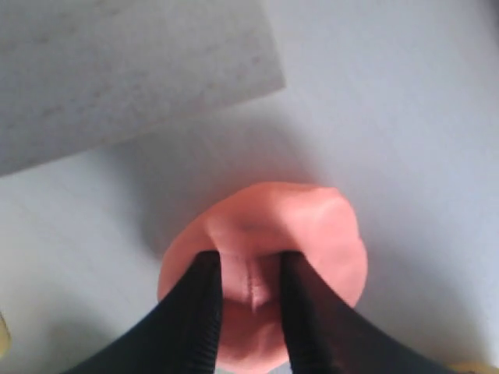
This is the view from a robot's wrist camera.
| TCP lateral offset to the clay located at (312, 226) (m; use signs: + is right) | 0.02 |
